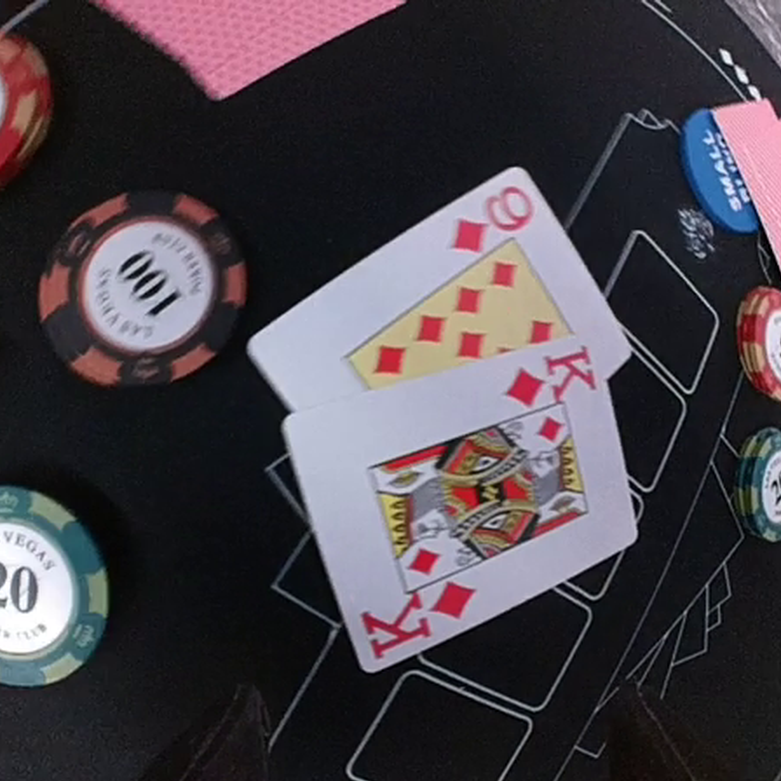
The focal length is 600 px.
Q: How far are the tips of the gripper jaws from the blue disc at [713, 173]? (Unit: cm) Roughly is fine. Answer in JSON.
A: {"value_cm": 19}
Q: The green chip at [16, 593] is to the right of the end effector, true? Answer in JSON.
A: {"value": false}
